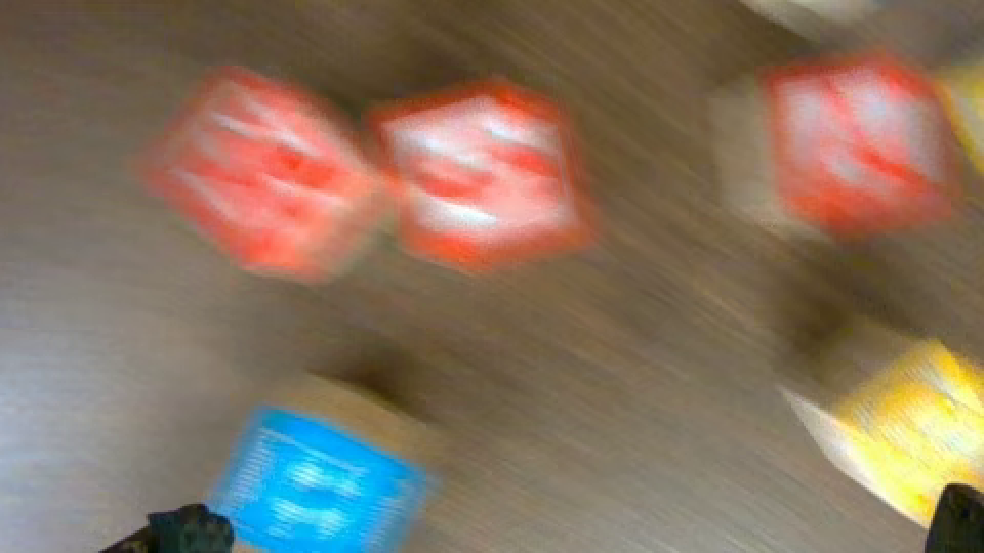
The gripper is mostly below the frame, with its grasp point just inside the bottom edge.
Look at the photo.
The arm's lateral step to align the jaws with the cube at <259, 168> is 60 mm to the left.
